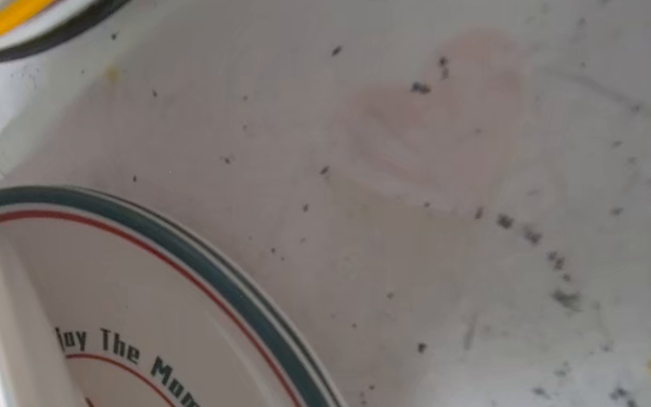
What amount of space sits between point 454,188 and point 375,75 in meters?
0.03

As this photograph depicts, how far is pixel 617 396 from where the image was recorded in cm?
12.7

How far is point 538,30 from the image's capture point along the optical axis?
13.0 centimetres

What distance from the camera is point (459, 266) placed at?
0.442 feet

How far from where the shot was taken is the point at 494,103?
0.13 meters

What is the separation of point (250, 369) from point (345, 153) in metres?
0.05

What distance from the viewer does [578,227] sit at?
12.9 cm

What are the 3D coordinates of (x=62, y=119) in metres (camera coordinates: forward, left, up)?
(0.165, 0.081, 0.026)

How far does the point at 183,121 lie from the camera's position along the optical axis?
0.15 m

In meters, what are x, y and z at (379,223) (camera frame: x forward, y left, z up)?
(0.139, -0.011, -0.005)

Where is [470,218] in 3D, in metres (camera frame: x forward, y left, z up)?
(0.134, -0.028, -0.004)

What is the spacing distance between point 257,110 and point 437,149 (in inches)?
1.68

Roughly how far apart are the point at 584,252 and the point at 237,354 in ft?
0.23

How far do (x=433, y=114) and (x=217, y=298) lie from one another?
5.8 centimetres

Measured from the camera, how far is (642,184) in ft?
0.41

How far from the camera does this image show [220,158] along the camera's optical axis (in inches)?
5.90

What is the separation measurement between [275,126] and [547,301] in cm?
6.9

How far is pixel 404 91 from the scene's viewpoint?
13.7 cm
